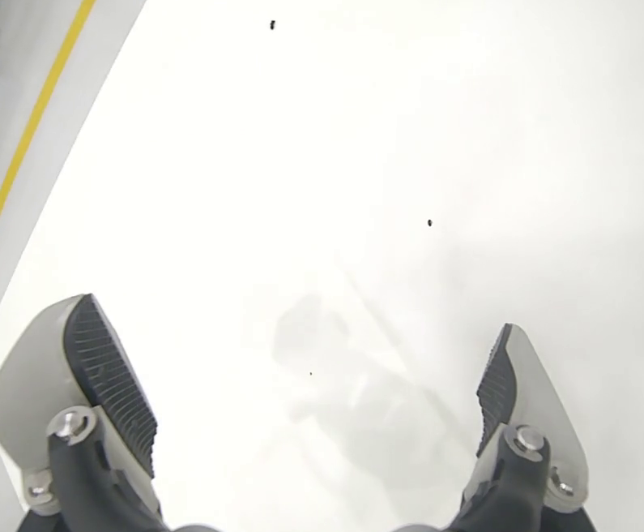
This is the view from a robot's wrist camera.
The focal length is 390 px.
How far into the scene is point (x=453, y=187), counting from the camera (meters)? Leave out the unit. -> 0.145
How far is point (x=599, y=324) from where the picture was taken (meters)? Leave out the unit. -> 0.122
Tell me the distance from the viewpoint to point (x=226, y=324). Report lengths in meters. Leave out the unit. -> 0.195
Compared with point (x=313, y=213), is point (x=603, y=70) farther from the camera? -> nope
Tell me the distance between the camera and point (x=444, y=439). Report lengths in meters. Leave out the unit. -> 0.143
